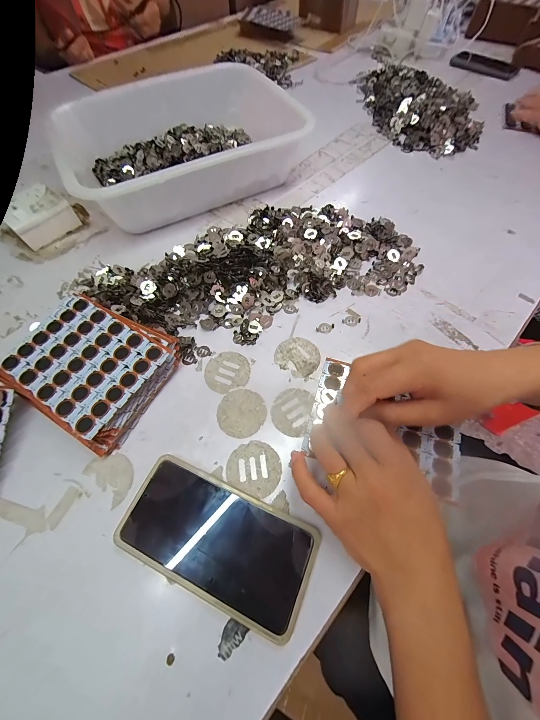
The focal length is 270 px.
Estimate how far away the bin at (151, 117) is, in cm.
47.0
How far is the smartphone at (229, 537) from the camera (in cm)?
24.1
